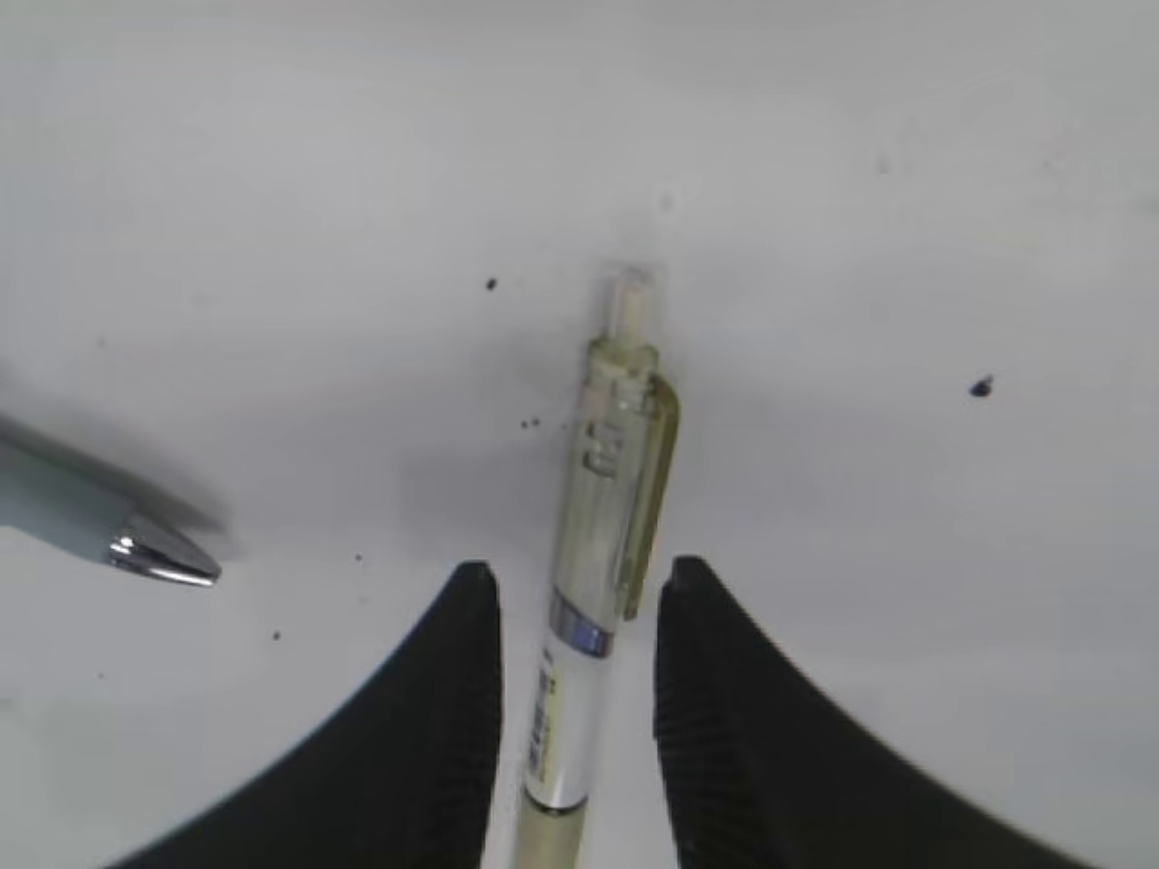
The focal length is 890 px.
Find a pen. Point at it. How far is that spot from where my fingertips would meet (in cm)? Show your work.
Where the fingertips would meet: at (573, 586), depth ≈ 12.1 cm
Pen: at (594, 562), depth ≈ 14.4 cm
Forward = object depth - fingertip depth = 14.4 - 12.1 = 2.3 cm
Right of the fingertips ≈ 0.3 cm
Down from the fingertips ≈ 0.1 cm
Distance = sqrt(forward^2 + right^2 + down^2) = sqrt(2.3^2 + 0.3^2 + 0.1^2) = 2.3 cm
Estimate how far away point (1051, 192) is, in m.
0.131
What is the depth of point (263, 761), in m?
0.167
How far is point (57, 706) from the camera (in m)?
0.162
